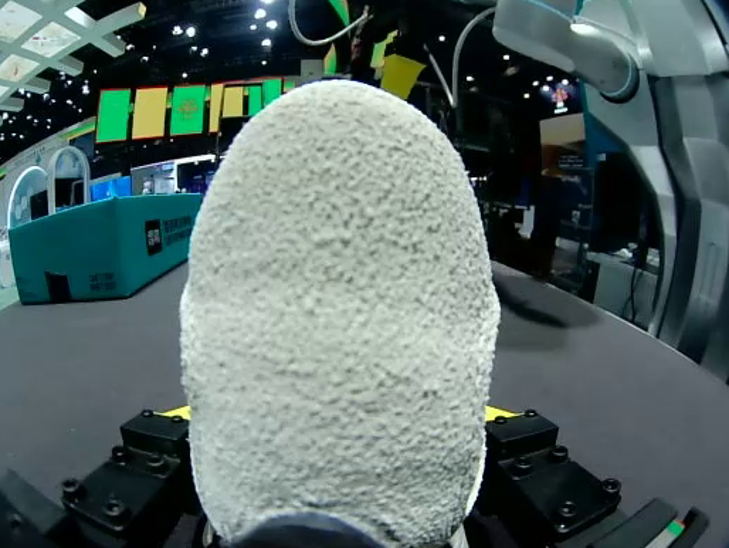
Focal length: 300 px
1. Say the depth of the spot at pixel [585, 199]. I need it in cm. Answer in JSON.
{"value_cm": 174.0}
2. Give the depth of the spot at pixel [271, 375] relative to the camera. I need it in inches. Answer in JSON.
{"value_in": 1.7}
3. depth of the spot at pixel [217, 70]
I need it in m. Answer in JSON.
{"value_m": 3.775}
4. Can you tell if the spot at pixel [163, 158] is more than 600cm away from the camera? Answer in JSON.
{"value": false}
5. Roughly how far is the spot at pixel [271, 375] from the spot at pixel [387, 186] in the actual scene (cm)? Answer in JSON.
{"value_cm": 3.6}
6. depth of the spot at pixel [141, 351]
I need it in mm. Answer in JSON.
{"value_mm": 197}
